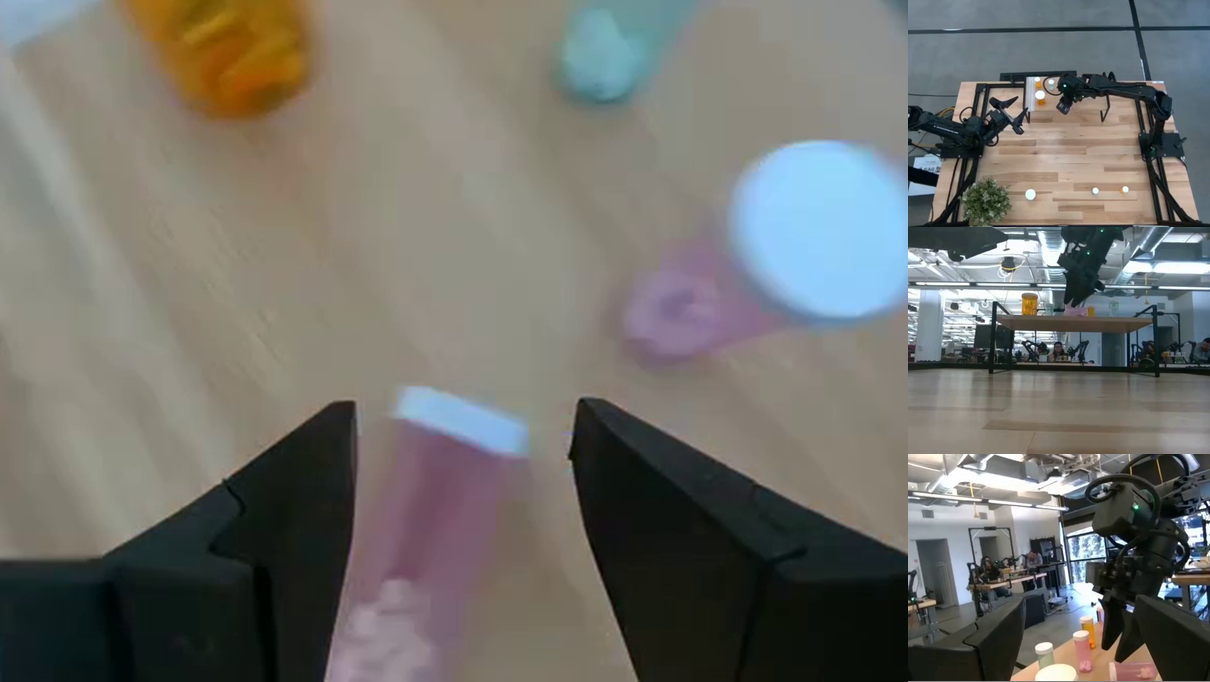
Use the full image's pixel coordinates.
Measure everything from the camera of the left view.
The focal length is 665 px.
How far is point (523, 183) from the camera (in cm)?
30.5
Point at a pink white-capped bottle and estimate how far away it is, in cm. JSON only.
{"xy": [429, 508], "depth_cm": 27.4}
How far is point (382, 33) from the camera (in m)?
0.318
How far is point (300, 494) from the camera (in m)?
0.072
